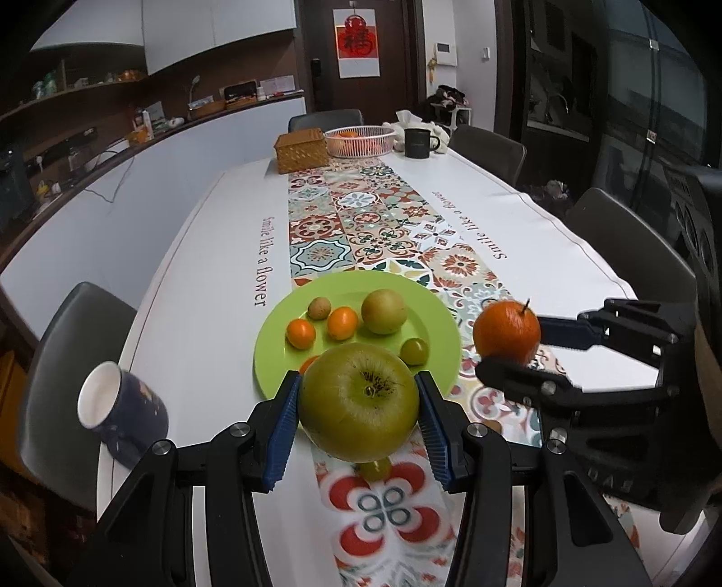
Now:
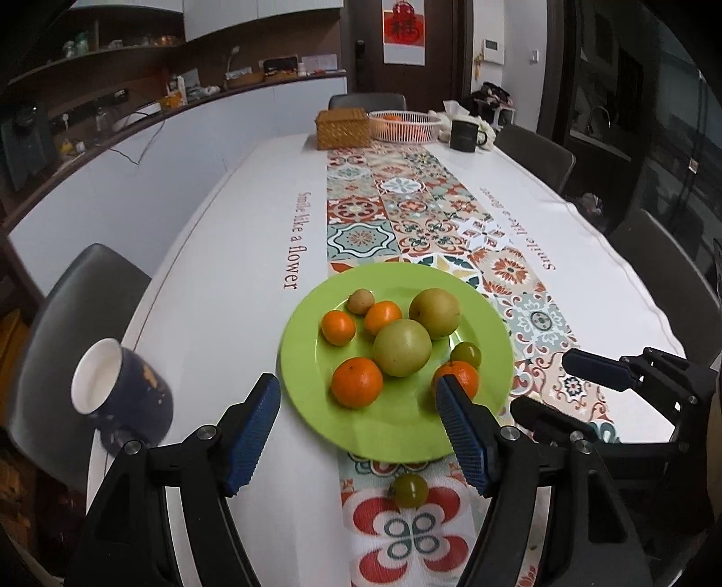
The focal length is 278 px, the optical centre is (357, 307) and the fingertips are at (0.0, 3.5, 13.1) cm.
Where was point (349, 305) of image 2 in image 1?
[310, 313]
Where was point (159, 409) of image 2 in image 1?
[155, 419]
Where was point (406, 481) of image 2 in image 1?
[371, 459]
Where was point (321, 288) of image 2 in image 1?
[285, 301]
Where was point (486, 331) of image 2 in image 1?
[435, 322]
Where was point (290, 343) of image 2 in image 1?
[262, 352]
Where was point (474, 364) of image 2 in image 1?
[423, 357]
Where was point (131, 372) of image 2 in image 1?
[129, 388]
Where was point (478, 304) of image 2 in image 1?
[426, 299]
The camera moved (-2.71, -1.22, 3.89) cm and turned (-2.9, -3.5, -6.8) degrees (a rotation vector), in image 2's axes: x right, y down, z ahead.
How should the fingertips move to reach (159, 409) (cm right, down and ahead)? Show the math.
In image 1: (155, 419)
Lens distortion: large, but it has little effect on this depth
Without the rotation = (155, 419) rotated by (2.9, 3.5, 6.8) degrees = (173, 377)
Shift in y = 377 - 409 = -32 px
Pixels from centre = 377 - 307 = 70 px
Depth = (focal length * move down - pixels from centre * move ahead) / shift = (278 * (-1.22) - 70 * 3.89) / (-32) = (-339.16 - 272.3) / (-32) = -611.46 / (-32) = 19.1 cm
Right of the camera: about -18.0 cm
Down from the camera: about 9.2 cm
From the fingertips = (right, down, depth) - fingertips = (-18.0, 9.2, 19.1) - (0.0, 3.5, 13.1) = (-18.0, 5.7, 6.0) cm
Is that point where the fingertips would close? no
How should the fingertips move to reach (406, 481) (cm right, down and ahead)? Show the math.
In image 1: (371, 459)
Lens distortion: too large to triangulate
Depth by eye: about 16.6 cm
Right of the camera: about 3.4 cm
Down from the camera: about 12.3 cm
From the fingertips = (right, down, depth) - fingertips = (3.4, 12.3, 16.6) - (0.0, 3.5, 13.1) = (3.4, 8.8, 3.5) cm
Is that point where the fingertips would close? no
